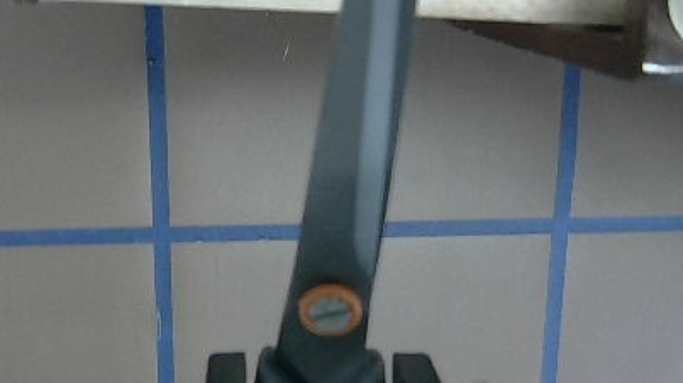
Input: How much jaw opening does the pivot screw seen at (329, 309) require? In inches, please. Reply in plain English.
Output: The real width of the pivot screw seen at (329, 309) is roughly 0.4 in.
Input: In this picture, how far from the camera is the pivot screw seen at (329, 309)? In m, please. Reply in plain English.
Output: Relative to the camera, the pivot screw seen at (329, 309) sits at a depth of 0.134 m.
